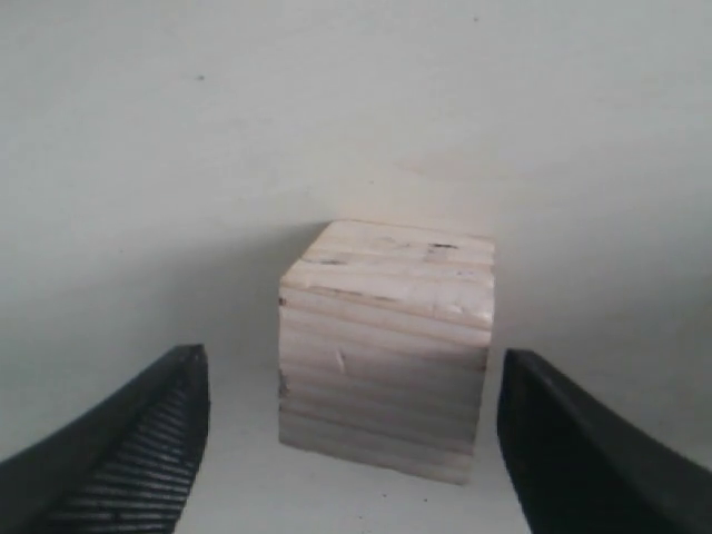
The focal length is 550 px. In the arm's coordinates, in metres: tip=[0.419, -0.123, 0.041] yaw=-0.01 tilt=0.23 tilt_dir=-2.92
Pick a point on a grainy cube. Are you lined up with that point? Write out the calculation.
Grainy cube: at (384, 352)
Where the gripper would land: (373, 354)
Gap right in the image ≈ 0.002 m
Gap up in the image ≈ 0.001 m
Image right, in the arm's axes = (cos(yaw), sin(yaw)) = (cos(-0.01), sin(-0.01)) = (1.000, -0.010)
Image up, in the arm's axes = (-sin(yaw), cos(yaw)) = (0.010, 1.000)
Move = gap right × image right + gap up × image up = 0.002 × (1.000, -0.010) + 0.001 × (0.010, 1.000) = (0.002, 0.001) m
Target = tip + move = (0.419, -0.123) + (0.002, 0.001) = (0.421, -0.122) m
Distance to move = √(0.002² + 0.001²) = 0.002 m
Lined up (within 0.02 m)? 0.002 < 0.02, so yes
